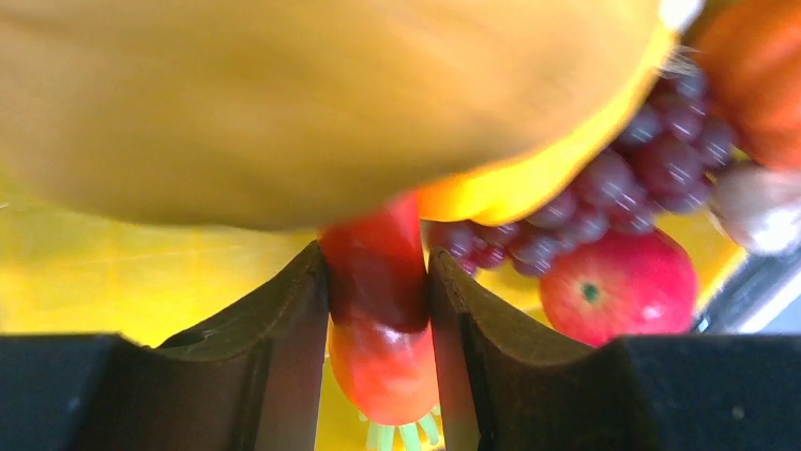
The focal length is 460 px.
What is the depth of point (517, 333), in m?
0.077
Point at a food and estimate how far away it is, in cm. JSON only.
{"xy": [619, 289], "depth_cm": 22.4}
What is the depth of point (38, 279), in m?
0.151
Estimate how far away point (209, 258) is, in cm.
17.7
